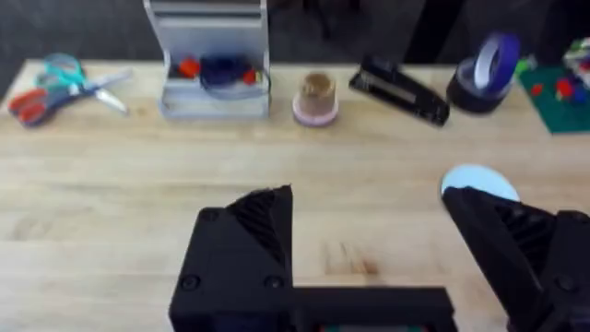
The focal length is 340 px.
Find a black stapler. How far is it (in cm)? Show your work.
Position in the image: (380, 79)
Opposite edges: (359, 70), (449, 109)
Size in the image = √((449 − 359)² + (109 − 70)²) = 98 px
Physical size ≈ 16.7 cm
Distance from the camera = focal length × physical size ÷ size in the image = 340 × 16.7 ÷ 98 = 57.9 cm
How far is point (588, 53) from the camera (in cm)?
57.6
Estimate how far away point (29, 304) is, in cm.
41.9
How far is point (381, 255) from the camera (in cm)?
46.1
